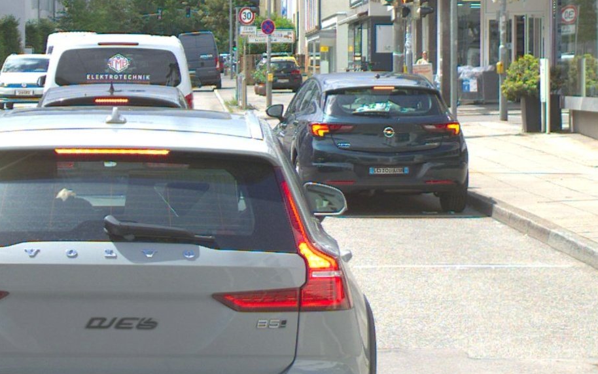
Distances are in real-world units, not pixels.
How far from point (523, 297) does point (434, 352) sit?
311cm

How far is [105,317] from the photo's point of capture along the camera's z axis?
7290 mm

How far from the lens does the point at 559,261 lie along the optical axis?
1876cm

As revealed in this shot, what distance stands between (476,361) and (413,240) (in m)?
7.73

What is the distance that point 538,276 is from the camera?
17673mm

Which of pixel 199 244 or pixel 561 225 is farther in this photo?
pixel 561 225

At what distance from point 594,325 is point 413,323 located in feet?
3.79

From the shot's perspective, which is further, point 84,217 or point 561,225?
point 561,225

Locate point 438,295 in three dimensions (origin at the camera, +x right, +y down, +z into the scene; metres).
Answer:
(1.00, 0.78, 16.18)

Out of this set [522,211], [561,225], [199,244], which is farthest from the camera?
[522,211]

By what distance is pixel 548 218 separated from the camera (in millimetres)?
21623

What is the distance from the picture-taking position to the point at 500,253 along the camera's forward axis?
19492mm

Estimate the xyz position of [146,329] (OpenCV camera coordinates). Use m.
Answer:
(-0.49, 0.46, 7.22)

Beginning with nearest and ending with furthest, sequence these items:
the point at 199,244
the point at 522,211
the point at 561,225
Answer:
the point at 199,244 < the point at 561,225 < the point at 522,211

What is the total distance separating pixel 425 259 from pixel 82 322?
1175 centimetres

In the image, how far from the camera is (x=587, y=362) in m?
12.8

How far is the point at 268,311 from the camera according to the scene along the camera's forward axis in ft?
23.9

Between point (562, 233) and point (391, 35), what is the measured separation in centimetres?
5196

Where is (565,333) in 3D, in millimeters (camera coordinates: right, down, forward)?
(1668, 905, 14164)

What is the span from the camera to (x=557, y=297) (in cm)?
1618

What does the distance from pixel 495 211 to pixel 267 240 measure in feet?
54.7

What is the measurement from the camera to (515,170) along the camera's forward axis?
28.7 meters
